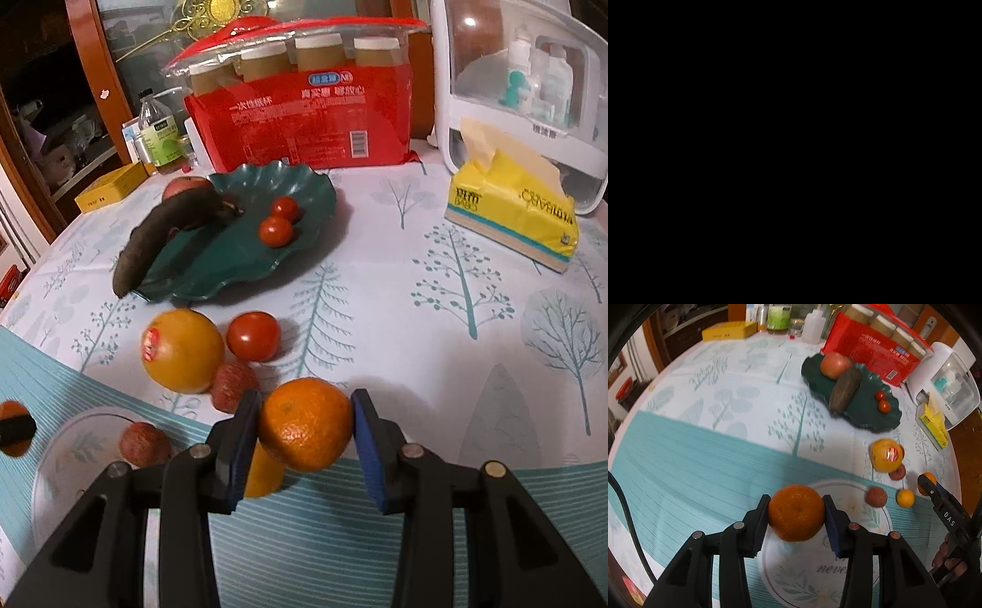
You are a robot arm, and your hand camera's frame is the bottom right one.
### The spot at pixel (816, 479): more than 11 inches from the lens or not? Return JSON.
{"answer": false}

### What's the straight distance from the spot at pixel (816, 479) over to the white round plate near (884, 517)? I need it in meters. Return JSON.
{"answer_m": 0.128}

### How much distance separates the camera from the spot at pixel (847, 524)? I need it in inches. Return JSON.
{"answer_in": 3.0}

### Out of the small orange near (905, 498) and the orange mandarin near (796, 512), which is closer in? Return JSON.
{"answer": "orange mandarin"}

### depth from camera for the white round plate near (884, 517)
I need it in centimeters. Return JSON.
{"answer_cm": 18.1}

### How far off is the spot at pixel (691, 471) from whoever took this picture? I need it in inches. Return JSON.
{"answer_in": 6.3}

